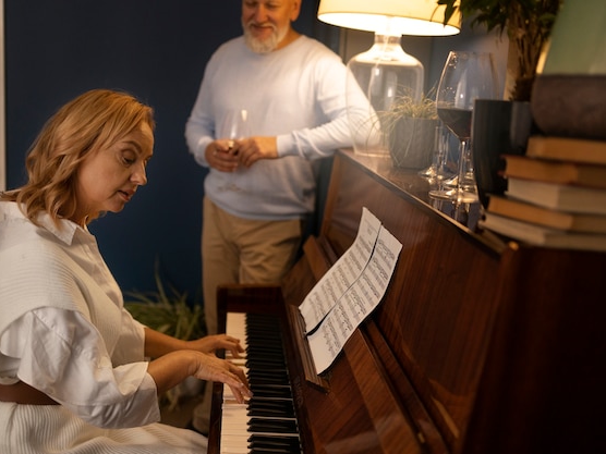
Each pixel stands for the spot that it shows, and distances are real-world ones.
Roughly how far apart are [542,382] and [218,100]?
235cm

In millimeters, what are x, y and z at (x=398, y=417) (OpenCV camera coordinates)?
(144, 287, 1095)

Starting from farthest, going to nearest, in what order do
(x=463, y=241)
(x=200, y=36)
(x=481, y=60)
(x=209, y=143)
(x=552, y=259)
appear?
(x=200, y=36), (x=209, y=143), (x=481, y=60), (x=463, y=241), (x=552, y=259)

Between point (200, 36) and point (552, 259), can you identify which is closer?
point (552, 259)

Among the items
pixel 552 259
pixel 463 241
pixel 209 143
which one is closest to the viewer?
pixel 552 259

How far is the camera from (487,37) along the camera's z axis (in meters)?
2.41

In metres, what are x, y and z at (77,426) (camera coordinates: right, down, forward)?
(-0.49, 0.43, 1.56)

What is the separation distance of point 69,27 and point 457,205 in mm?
2875

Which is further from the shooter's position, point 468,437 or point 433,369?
point 433,369

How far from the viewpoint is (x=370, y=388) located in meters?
1.26

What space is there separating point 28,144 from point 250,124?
151 centimetres

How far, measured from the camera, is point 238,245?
3017 millimetres

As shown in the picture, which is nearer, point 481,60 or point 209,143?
point 481,60

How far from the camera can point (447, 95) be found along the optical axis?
4.85 ft

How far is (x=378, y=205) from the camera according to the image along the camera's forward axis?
1.75 meters

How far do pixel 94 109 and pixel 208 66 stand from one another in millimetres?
1582

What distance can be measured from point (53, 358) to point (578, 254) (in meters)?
0.97

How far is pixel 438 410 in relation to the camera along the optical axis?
1.06m

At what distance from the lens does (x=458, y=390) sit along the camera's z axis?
40.0 inches

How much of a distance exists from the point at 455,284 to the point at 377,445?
11.3 inches

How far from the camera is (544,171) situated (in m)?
0.90

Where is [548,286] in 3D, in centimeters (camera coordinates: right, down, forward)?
(29, 7, 87)

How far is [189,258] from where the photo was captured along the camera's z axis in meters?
3.88
